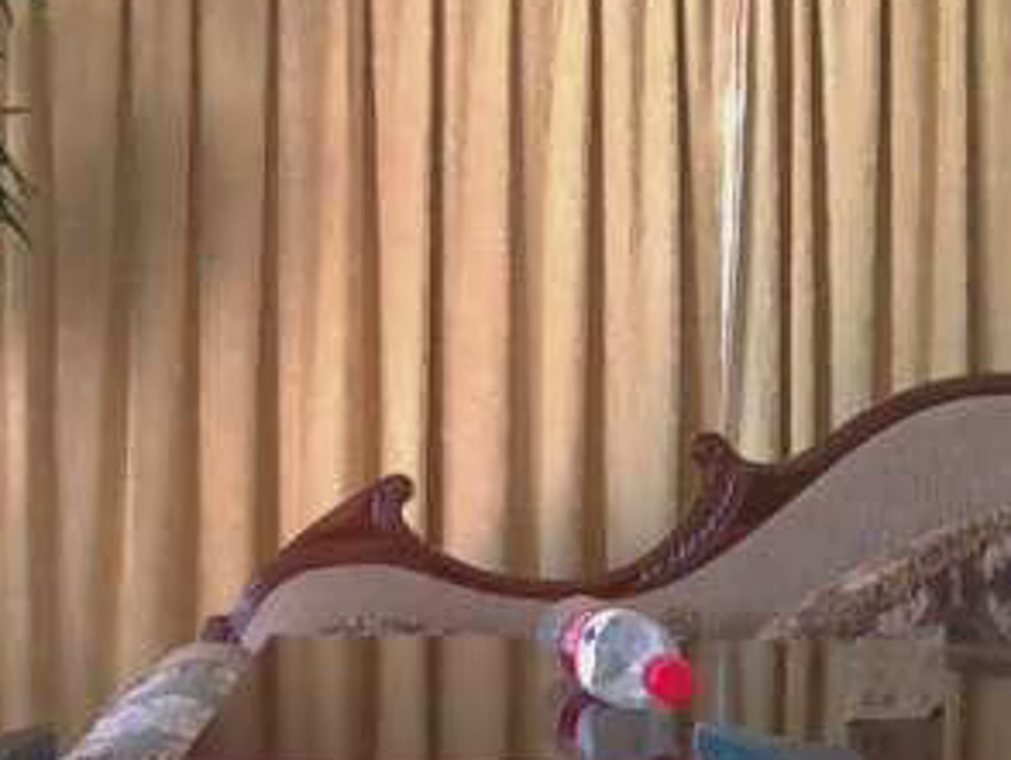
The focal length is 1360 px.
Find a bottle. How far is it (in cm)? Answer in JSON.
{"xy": [624, 658], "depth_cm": 97.5}
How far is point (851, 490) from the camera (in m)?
2.335
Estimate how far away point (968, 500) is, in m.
2.260
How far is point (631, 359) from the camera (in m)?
2.883
